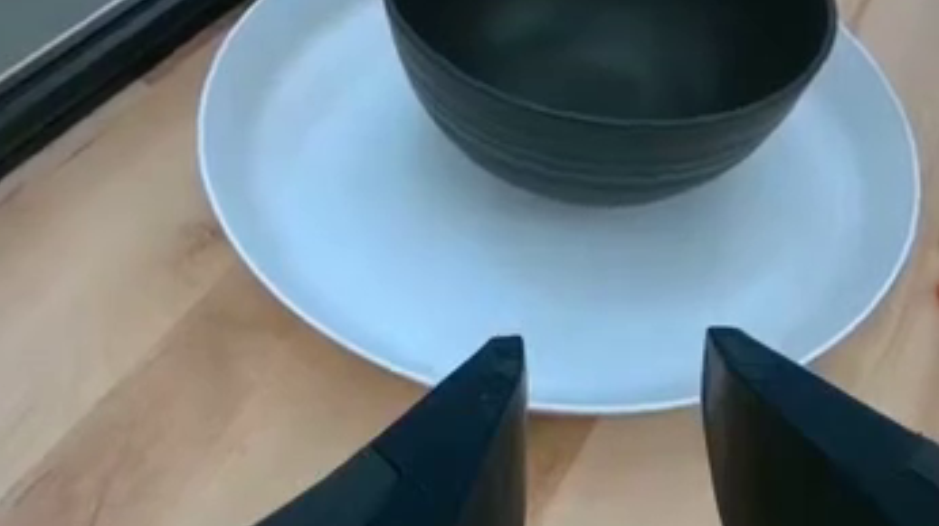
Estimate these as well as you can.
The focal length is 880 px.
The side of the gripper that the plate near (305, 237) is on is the left.
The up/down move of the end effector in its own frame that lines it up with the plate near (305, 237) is 5.0cm down.
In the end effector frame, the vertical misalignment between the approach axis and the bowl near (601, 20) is 1.2cm up.
